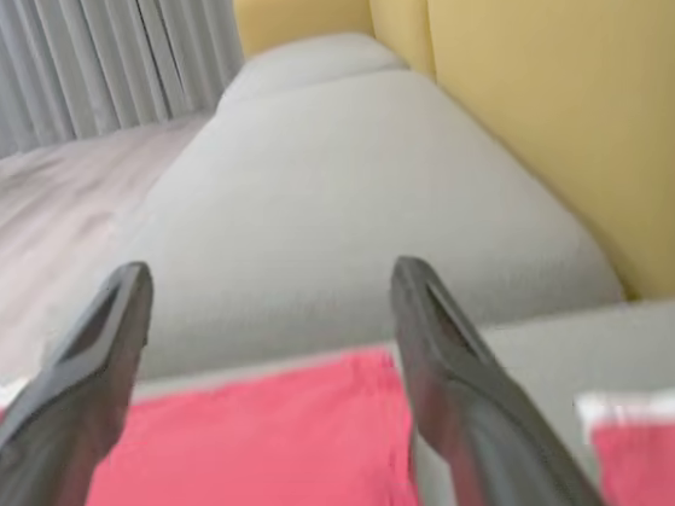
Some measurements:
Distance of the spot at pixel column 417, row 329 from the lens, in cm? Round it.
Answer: approx. 10 centimetres
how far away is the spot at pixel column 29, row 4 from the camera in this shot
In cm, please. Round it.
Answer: approx. 326 centimetres
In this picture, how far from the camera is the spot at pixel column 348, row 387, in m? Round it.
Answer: approx. 0.34 metres
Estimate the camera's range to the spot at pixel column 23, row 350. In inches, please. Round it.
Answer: approx. 49 inches
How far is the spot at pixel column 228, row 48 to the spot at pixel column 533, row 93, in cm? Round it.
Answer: approx. 296 centimetres
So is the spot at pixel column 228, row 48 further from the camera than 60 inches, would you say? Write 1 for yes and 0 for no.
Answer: 1
